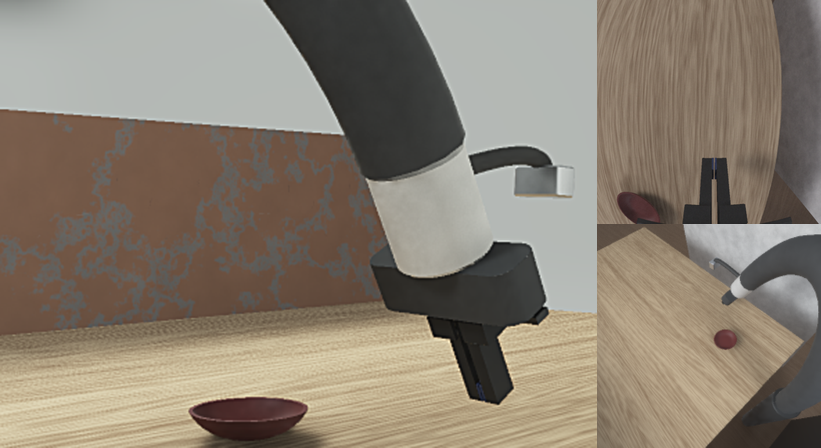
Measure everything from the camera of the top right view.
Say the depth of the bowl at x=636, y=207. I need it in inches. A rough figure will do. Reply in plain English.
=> Depth: 7 inches.
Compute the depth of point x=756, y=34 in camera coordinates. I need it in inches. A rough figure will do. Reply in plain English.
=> 6 inches or so.
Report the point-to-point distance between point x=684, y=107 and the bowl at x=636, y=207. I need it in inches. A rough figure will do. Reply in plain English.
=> ~8 inches
